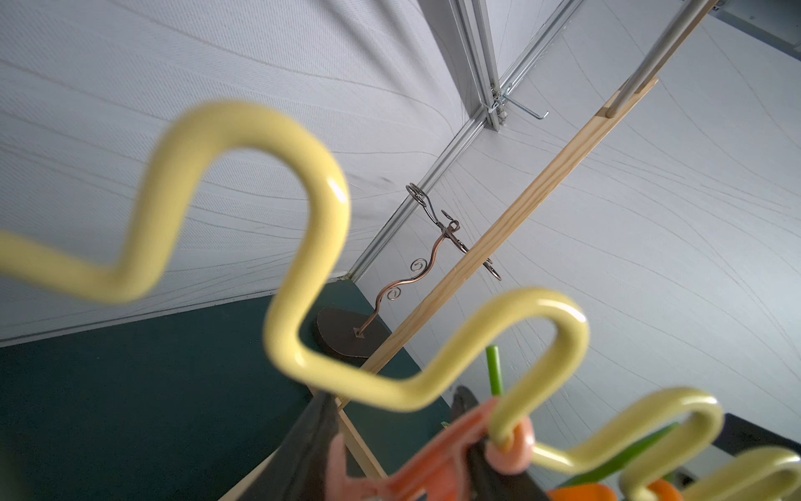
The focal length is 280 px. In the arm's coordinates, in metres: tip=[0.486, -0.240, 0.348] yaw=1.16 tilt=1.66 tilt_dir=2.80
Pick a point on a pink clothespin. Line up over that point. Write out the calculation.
Pink clothespin: pixel (437, 455)
Where the gripper would land: below the picture
Offset right in the picture ≈ 0.011 m
Offset up in the picture ≈ -0.015 m (as if seen from straight overhead; perspective puts the point's pixel above the landing spot)
Picture right, in the arm's axes = (cos(yaw), sin(yaw)) = (cos(1.16), sin(1.16)) = (0.399, 0.917)
Picture up, in the arm's axes = (-sin(yaw), cos(yaw)) = (-0.917, 0.399)
Move = offset right × picture right + offset up × picture up = 0.011 × (0.399, 0.917) + (-0.015) × (-0.917, 0.399) = (0.018, 0.004) m
New position = tip + move = (0.486, -0.240) + (0.018, 0.004) = (0.504, -0.236) m
Length of the move = √(0.018² + 0.004²) = 0.018 m
Already lined up (within 0.02 m)? 0.018 < 0.02, so yes
